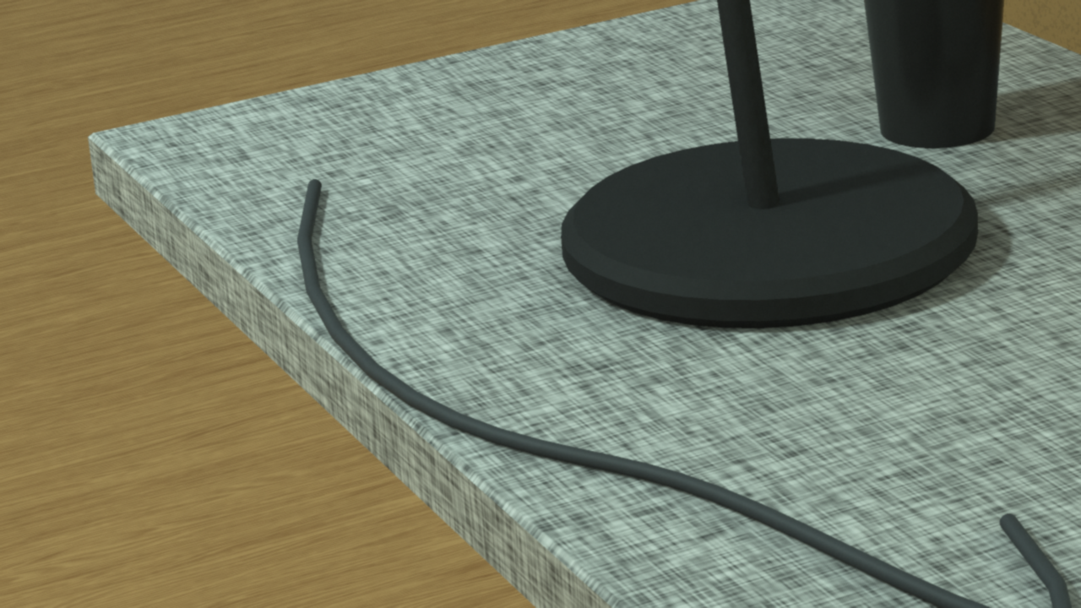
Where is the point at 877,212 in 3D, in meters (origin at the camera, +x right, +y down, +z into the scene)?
(0.123, -0.033, 1.156)

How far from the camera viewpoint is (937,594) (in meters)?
0.915

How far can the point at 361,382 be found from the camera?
43.29 inches

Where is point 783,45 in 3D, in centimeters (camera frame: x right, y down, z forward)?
(10.7, -11.4, 139.7)

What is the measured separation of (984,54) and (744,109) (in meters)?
0.138

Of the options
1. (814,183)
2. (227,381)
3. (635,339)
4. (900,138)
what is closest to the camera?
(635,339)

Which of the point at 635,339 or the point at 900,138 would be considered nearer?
the point at 635,339

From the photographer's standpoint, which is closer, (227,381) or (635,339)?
(635,339)

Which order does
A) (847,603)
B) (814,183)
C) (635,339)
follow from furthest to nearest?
(814,183) > (635,339) > (847,603)

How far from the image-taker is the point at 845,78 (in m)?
1.350

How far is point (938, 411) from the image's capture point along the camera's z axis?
103.9 centimetres

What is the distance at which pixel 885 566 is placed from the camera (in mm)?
931

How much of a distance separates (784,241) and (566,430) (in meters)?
0.137

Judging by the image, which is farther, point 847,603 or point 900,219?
point 900,219

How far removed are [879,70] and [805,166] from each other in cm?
8.0

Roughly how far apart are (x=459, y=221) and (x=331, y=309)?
101mm

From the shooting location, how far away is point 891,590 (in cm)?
92.9

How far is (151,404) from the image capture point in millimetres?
2843

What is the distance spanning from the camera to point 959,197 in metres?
1.164

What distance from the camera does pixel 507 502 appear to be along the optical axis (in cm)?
100.1

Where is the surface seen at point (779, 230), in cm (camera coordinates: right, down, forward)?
(8.7, -2.7, 114.7)

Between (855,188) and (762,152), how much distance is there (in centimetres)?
4.1

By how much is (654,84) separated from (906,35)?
15.0cm
